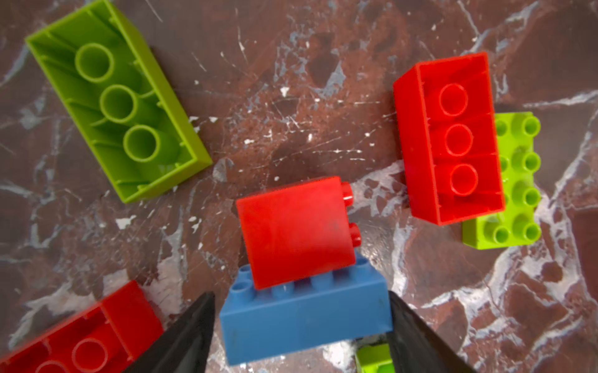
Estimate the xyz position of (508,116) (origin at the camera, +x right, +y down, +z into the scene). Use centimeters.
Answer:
(10.5, -3.3, 10.4)

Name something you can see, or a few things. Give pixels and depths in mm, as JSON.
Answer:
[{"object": "red cube lego", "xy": [294, 232], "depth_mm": 76}, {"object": "blue lego", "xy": [304, 322], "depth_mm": 78}, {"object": "upturned green lego", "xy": [116, 100], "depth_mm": 81}]

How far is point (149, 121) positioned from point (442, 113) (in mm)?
124

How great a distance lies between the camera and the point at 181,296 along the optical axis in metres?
0.105

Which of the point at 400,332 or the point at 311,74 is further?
the point at 311,74

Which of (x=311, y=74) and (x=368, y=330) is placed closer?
(x=368, y=330)

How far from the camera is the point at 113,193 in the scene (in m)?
0.100

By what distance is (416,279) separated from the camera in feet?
0.375

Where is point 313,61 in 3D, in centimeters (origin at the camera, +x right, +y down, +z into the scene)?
(0.8, -5.8, 10.5)

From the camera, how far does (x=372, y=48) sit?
10.7cm

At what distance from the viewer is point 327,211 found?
3.04 inches

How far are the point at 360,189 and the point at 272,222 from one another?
0.055 metres

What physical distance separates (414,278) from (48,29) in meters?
0.186

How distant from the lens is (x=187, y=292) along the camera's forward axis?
0.105 m

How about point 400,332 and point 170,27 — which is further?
point 170,27

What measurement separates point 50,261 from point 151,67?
0.325 ft

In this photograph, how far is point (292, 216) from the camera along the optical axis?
76 mm

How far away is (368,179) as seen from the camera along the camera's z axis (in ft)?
0.360
